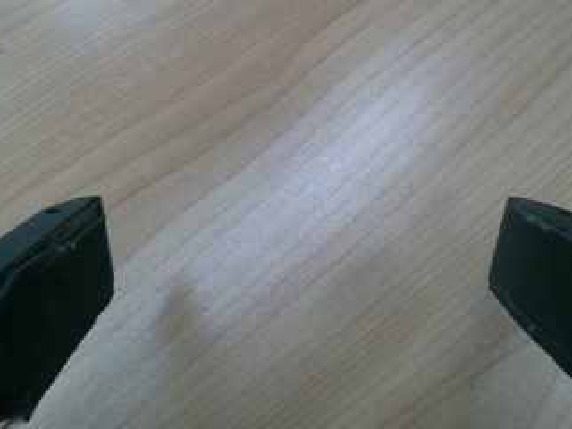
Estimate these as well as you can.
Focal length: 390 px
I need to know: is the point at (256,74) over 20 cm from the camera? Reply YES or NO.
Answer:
NO
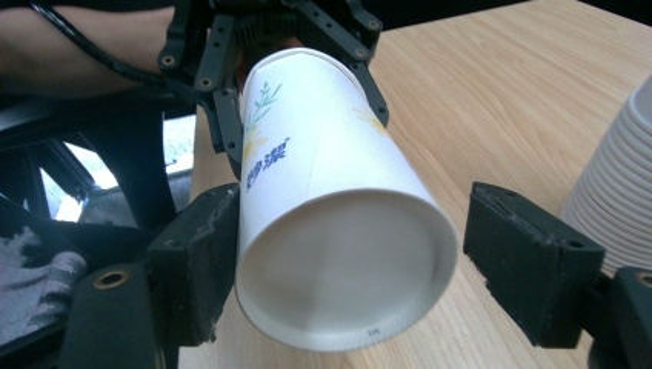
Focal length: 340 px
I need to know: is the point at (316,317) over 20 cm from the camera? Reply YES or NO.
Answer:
NO
